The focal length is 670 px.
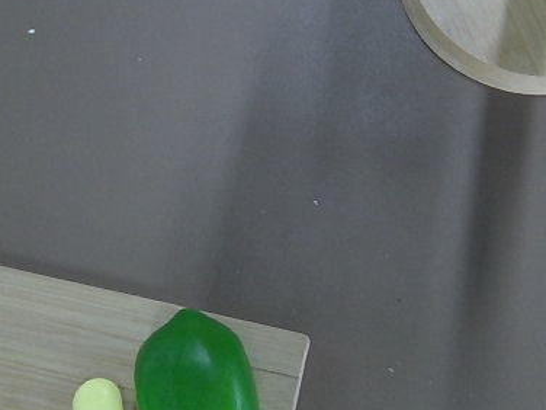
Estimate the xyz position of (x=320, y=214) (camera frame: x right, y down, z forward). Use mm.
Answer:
(24, 5, 346)

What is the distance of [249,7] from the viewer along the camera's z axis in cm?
37.7

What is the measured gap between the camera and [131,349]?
0.31 m

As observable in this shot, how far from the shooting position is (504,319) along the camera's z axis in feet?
1.08

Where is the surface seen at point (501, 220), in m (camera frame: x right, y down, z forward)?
(0.118, 0.008, 0.342)

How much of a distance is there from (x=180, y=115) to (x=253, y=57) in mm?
51

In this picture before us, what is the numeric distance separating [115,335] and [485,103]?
22.5cm

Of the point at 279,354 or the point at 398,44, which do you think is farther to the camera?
the point at 398,44

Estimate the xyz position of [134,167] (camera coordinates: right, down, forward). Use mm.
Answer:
(-72, -19, 354)

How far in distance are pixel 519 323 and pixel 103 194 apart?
22.1 cm

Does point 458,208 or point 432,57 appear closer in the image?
point 458,208

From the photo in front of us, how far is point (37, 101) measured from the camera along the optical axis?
1.201 feet

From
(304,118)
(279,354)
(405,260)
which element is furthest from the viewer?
(304,118)

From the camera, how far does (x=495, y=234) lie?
1.115ft

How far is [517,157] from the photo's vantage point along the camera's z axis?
351 millimetres

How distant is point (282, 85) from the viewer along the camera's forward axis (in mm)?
365

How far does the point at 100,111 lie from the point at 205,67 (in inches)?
2.38

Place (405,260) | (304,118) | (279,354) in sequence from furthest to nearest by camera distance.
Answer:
(304,118) → (405,260) → (279,354)

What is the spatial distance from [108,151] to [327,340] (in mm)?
151

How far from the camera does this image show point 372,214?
0.34 m

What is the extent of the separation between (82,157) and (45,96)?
0.04 meters

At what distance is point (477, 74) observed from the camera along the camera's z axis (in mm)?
360
